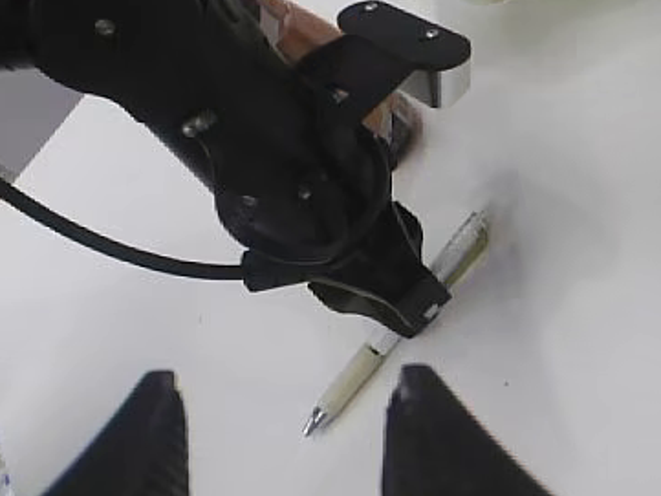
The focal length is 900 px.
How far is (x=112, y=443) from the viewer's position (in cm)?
9.5

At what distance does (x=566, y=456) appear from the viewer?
36.7 cm

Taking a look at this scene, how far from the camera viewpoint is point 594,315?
0.39 meters

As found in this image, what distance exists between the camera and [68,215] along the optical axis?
0.73 meters

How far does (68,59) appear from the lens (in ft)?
0.93

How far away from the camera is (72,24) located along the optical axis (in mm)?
274

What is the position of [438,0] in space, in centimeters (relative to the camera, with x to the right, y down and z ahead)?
(6.7, -15.4, 55.7)

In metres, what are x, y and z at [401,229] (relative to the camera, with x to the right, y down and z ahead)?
(0.032, -0.008, 0.400)

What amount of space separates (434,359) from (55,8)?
9.59 inches

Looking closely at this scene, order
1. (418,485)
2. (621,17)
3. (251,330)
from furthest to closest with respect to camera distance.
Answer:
(251,330) > (621,17) > (418,485)

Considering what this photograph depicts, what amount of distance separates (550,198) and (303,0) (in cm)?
30.5

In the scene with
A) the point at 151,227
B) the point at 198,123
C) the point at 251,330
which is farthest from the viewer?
the point at 151,227

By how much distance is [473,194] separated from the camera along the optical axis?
1.520 ft

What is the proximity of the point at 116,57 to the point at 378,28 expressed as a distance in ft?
0.42

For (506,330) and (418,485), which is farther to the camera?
(506,330)

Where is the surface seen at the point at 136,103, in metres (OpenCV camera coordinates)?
(-0.066, -0.049, 0.302)

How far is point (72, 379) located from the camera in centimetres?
61.0

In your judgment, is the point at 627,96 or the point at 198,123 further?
the point at 627,96

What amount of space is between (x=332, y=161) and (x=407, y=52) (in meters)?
0.05

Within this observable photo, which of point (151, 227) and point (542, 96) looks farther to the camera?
point (151, 227)

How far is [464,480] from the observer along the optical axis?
9.0cm

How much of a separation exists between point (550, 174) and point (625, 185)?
0.04 metres

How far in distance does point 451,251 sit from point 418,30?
127 millimetres
